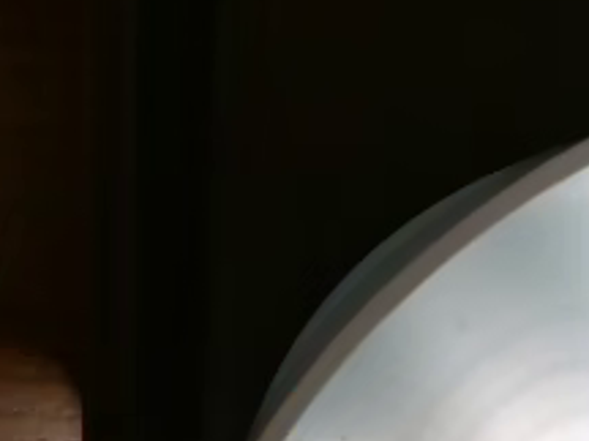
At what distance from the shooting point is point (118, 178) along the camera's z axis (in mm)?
109

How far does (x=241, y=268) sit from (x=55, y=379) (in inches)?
1.11

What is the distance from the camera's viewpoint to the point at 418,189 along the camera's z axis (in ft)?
0.378

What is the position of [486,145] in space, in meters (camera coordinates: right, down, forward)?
(0.024, -0.009, 0.116)

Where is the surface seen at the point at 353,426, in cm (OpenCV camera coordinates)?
(0.7, 2.6, 10.9)

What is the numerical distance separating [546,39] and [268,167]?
3.8 cm

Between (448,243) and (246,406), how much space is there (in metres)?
0.034

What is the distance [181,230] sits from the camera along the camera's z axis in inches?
4.38

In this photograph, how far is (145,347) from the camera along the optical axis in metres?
0.113

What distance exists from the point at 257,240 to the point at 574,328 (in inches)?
1.59

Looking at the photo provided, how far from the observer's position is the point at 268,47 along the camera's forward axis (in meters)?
0.110

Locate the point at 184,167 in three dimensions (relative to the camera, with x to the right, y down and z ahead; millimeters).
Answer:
(-14, -6, 110)

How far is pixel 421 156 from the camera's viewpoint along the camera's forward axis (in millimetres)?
115

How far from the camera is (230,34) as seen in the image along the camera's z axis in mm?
109

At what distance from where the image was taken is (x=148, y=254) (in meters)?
0.111

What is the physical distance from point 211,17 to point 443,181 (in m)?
0.035

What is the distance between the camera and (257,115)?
11.1 cm
